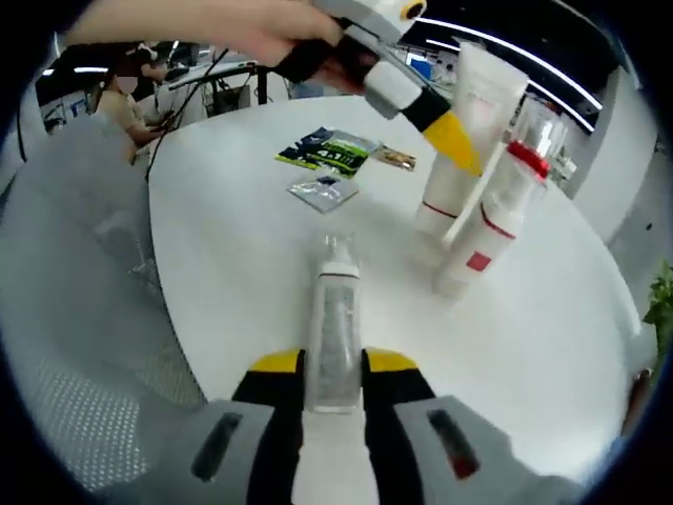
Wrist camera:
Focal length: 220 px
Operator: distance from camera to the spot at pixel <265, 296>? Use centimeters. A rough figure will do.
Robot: Estimated at 15cm.
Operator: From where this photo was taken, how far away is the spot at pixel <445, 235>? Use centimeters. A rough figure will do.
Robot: Maybe 20cm.
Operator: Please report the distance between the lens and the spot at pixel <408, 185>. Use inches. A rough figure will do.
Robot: It's about 11in away.
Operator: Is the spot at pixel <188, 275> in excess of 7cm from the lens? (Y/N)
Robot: Y
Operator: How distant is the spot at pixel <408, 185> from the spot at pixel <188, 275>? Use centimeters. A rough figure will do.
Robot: The distance is about 27cm.
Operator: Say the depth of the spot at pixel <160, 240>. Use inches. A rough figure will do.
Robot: About 7in.
